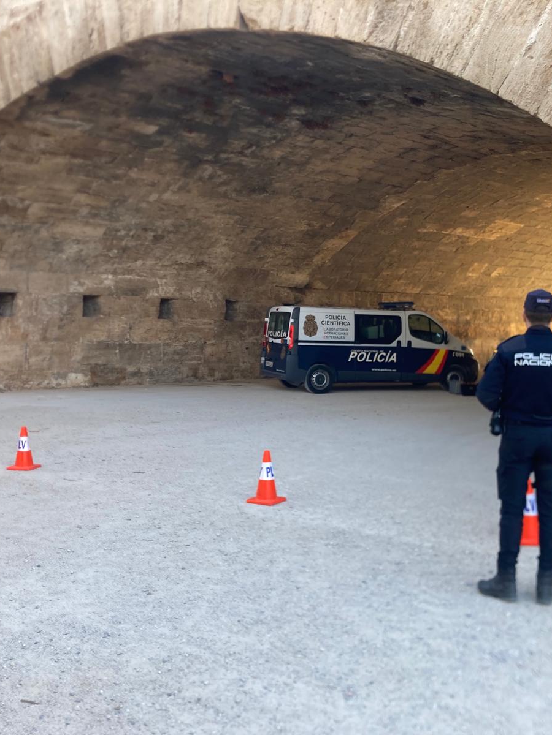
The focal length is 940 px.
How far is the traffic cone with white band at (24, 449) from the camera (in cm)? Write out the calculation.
Opposite edges: (23, 425), (23, 471)
Real size ≈ 39.2 cm
Size in the image = 471 - 425 = 46 px
Distance from the camera = focal length * real size / size in the image = 940 * 39.2 / 46 = 801.0 cm
